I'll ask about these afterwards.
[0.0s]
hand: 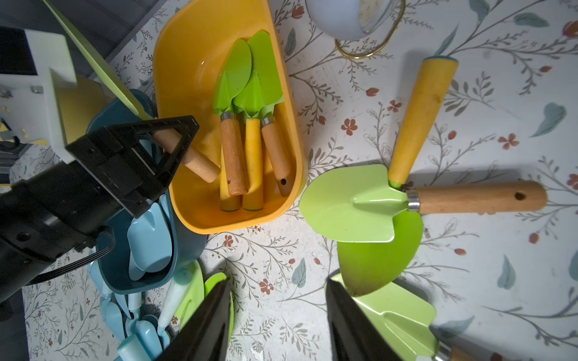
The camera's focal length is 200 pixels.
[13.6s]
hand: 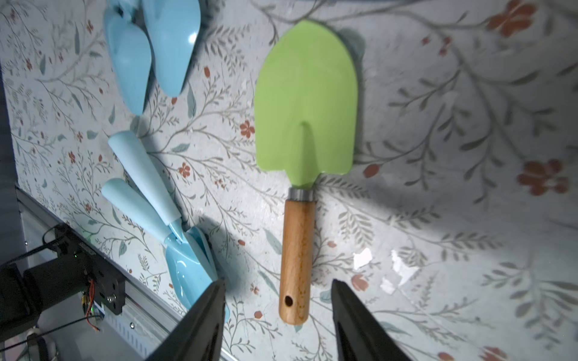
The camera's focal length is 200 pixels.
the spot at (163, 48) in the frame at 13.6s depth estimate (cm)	17.3
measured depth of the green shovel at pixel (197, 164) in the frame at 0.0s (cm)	22.8
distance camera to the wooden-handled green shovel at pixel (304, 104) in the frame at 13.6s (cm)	14.8
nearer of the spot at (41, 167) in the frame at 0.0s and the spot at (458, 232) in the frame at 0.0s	spot at (458, 232) in the frame at 0.0s
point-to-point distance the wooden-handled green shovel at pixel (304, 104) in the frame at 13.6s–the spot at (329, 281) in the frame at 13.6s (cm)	13.2
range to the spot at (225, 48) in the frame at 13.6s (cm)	17.1
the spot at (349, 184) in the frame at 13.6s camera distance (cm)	14.6
